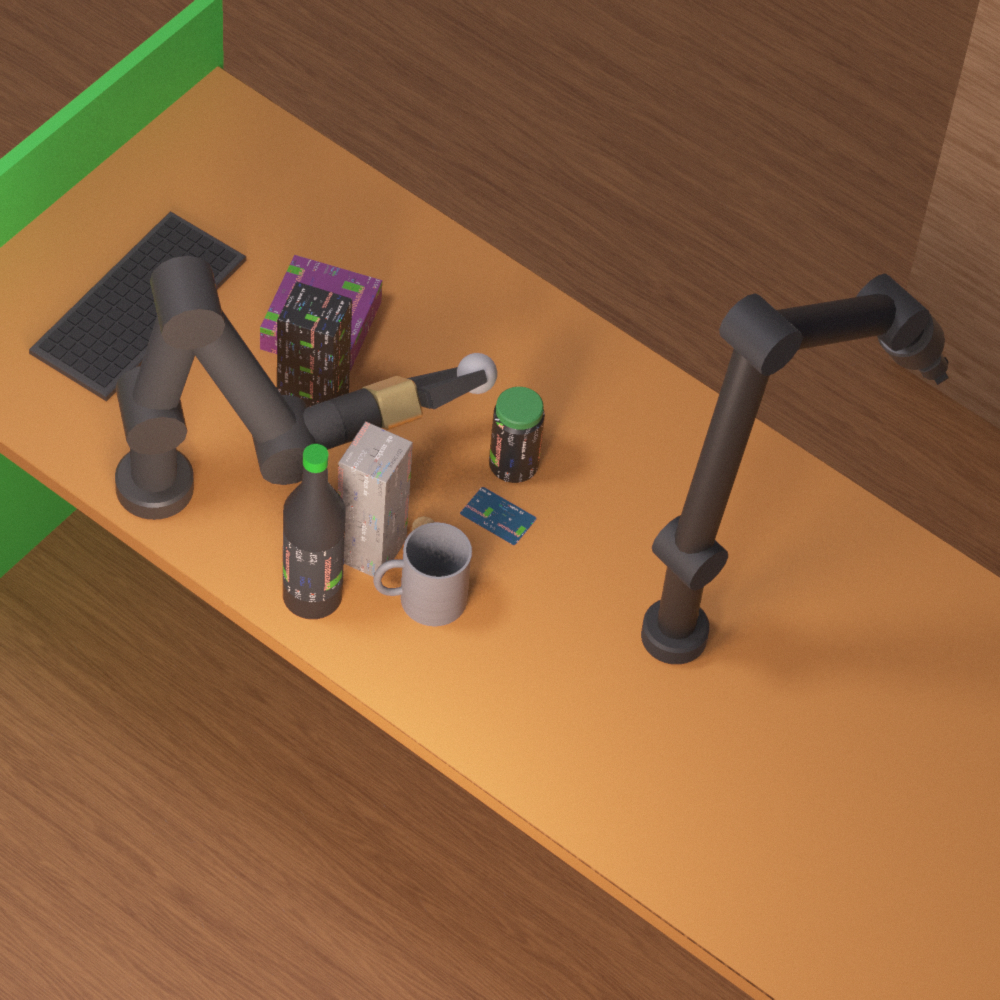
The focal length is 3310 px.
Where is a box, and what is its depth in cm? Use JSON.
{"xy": [314, 344], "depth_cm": 418.4}
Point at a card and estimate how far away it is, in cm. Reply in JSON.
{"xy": [498, 515], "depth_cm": 426.7}
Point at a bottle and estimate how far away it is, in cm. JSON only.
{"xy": [313, 541], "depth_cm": 401.7}
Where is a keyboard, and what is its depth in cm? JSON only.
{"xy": [126, 307], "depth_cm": 440.7}
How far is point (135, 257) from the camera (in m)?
4.46
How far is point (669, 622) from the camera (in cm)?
410.8
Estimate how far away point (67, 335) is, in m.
4.38
